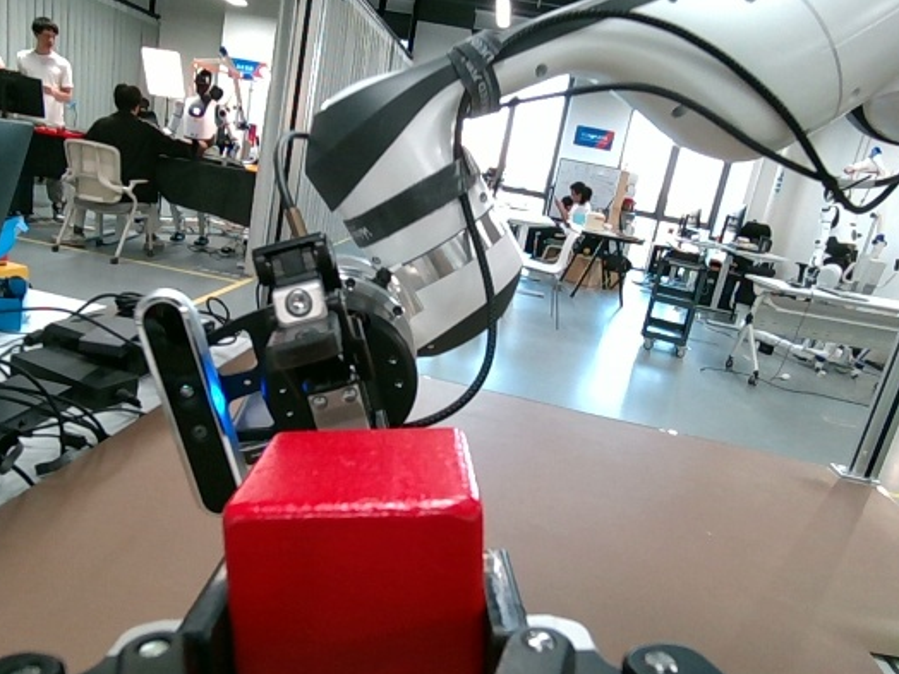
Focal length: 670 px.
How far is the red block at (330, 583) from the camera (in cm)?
12.8
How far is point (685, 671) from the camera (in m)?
0.103
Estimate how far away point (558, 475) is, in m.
1.015
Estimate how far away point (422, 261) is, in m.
0.445
